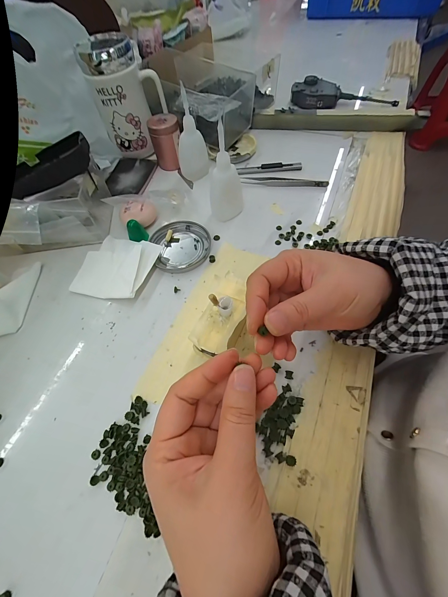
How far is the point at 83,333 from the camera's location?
27.3cm

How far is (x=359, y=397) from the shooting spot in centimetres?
21.9

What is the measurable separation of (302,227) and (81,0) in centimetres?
43.2

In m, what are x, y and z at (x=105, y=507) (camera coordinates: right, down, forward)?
(-0.091, 0.161, 0.193)

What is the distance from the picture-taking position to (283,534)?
0.489ft

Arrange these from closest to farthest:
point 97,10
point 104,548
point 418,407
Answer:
point 104,548 → point 418,407 → point 97,10

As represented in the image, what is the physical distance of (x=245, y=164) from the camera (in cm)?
40.2

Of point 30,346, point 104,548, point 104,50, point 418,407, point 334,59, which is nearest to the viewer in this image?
point 104,548

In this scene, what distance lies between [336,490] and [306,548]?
0.078 metres

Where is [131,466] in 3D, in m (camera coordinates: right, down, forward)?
(-0.074, 0.134, 0.201)

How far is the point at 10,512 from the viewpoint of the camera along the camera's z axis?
0.197 meters

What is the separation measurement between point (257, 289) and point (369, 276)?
0.086m

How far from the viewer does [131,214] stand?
334mm

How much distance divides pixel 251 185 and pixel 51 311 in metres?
0.313

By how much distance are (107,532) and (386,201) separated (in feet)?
1.500

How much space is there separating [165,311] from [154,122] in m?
0.284

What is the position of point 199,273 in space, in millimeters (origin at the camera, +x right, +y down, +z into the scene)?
(-30, -30, 300)

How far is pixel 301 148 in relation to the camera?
1.469 ft

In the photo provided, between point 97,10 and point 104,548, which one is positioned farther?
point 97,10

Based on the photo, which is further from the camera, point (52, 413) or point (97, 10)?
point (97, 10)

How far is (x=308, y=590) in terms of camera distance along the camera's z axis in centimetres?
10.8

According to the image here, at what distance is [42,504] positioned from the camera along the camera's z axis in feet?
0.649

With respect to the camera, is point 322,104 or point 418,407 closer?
point 418,407
